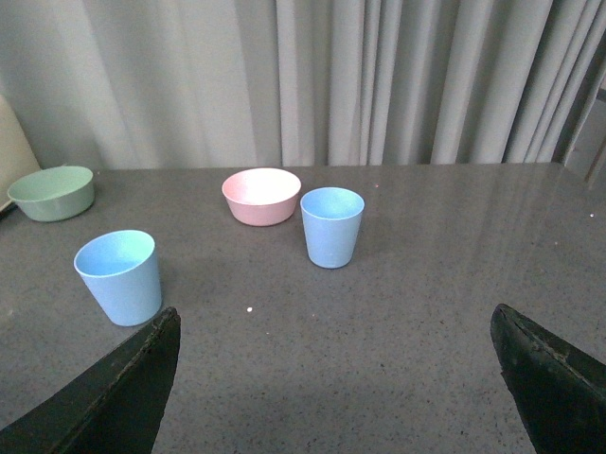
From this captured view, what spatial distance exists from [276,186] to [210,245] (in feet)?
0.53

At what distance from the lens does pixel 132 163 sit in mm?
734

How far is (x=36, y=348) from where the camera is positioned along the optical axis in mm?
372

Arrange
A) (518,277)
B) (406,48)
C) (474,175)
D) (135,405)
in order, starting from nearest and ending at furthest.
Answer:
1. (135,405)
2. (518,277)
3. (406,48)
4. (474,175)

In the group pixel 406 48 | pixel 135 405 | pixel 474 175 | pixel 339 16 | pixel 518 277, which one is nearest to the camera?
pixel 135 405

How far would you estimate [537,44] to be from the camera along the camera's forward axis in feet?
1.98

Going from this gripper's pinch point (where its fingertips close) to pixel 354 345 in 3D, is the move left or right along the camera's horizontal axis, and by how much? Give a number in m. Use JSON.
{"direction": "right", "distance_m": 0.043}

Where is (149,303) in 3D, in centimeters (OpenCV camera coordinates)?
(-16.1, 7.5, 39.3)

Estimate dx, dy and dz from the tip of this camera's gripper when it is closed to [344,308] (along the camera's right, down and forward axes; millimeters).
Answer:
(37, 63, 315)

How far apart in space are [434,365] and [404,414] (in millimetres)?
62

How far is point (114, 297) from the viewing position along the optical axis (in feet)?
1.19

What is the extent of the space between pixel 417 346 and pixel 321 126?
0.46 m

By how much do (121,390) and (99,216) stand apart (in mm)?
588

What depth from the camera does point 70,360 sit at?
0.36 meters

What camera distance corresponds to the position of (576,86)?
64.2 centimetres

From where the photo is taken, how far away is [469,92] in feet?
2.14

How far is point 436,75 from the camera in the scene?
0.66 metres

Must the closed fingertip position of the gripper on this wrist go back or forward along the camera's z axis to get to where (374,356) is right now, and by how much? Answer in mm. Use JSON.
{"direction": "forward", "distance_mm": 262}

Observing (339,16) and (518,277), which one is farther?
(339,16)

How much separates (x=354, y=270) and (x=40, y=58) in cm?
62.6

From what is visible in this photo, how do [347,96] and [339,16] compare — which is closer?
[339,16]

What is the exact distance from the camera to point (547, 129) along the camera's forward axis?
2.292ft

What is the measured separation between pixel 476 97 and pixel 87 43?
0.67m

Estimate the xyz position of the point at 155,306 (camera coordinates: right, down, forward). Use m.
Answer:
(-0.159, 0.082, 0.406)

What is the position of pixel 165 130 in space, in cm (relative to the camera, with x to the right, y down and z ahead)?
(-26.1, -19.2, 70.8)

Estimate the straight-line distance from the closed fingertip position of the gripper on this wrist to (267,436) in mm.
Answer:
246

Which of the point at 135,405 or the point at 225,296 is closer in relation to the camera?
the point at 135,405
